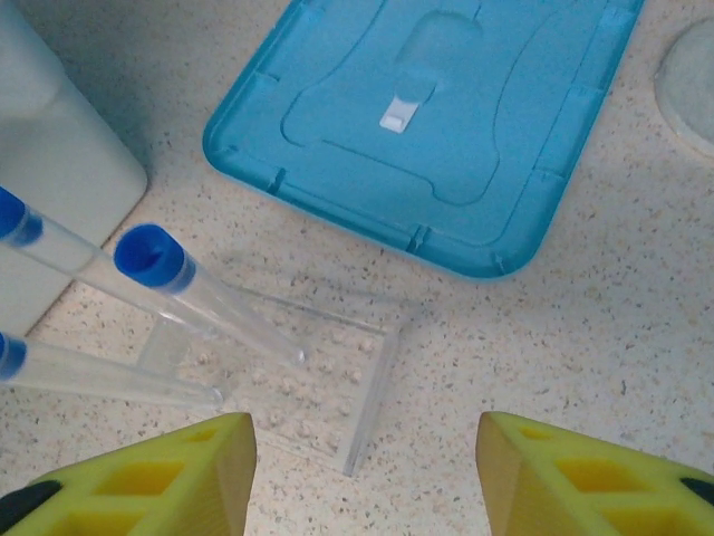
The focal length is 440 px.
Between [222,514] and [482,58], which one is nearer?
[222,514]

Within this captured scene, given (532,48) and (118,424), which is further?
(532,48)

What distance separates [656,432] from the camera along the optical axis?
23.0cm

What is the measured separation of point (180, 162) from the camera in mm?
326

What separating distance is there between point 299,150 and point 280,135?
20 millimetres

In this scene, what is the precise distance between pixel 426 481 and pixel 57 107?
27.8cm

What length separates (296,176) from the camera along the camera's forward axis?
0.303 m

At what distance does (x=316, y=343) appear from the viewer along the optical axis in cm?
26.8

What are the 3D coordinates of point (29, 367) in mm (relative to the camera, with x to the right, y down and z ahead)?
(-98, 28, 129)

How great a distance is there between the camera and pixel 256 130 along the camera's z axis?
0.321m

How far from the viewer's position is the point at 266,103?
1.079 feet

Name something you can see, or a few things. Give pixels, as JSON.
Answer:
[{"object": "clear plastic tube rack", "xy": [324, 374]}]

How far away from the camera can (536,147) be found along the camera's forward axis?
0.290 m

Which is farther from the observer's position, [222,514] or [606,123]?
[606,123]

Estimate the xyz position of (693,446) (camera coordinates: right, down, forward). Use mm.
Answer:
(175, 91, 227)

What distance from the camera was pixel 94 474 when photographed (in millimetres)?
65

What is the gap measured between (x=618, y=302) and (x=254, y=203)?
24.1cm
